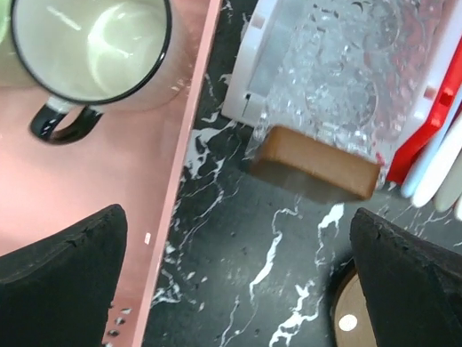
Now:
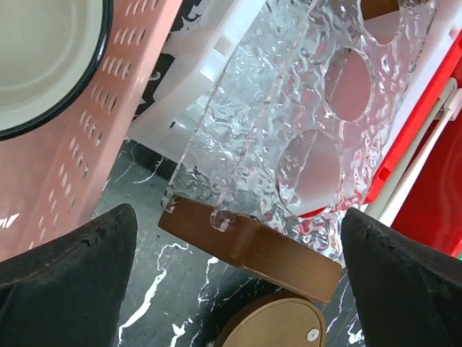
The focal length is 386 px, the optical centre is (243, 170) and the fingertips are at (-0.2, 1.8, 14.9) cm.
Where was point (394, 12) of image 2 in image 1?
out of view
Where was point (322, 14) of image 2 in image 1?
out of view
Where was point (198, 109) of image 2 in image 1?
[263, 81]
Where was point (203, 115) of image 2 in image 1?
[269, 84]
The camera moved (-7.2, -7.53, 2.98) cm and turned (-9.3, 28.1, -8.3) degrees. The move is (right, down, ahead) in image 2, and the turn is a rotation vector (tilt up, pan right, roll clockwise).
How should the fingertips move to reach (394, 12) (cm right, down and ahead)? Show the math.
Match in image 1: out of view, so can't triangulate
Depth ≈ 19.9 cm
Right of the camera = (x − centre x) × depth / focal length = (394 − 243) × 19.9 / 386 = 7.8 cm
Down from the camera = (y − centre y) × depth / focal length = (12 − 170) × 19.9 / 386 = -8.1 cm
Offset = (right, down, depth) − fingertips = (7.8, -8.1, 19.9) − (-0.2, 1.8, 14.9) = (8.0, -9.9, 5.0) cm
Would the fingertips close on that exact spot? no
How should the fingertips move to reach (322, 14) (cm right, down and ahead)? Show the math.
Match in image 1: out of view, so can't triangulate
Depth ≈ 17.1 cm
Right of the camera = (x − centre x) × depth / focal length = (322 − 243) × 17.1 / 386 = 3.5 cm
Down from the camera = (y − centre y) × depth / focal length = (14 − 170) × 17.1 / 386 = -6.9 cm
Offset = (right, down, depth) − fingertips = (3.5, -6.9, 17.1) − (-0.2, 1.8, 14.9) = (3.7, -8.7, 2.2) cm
Would the fingertips close on that exact spot? no
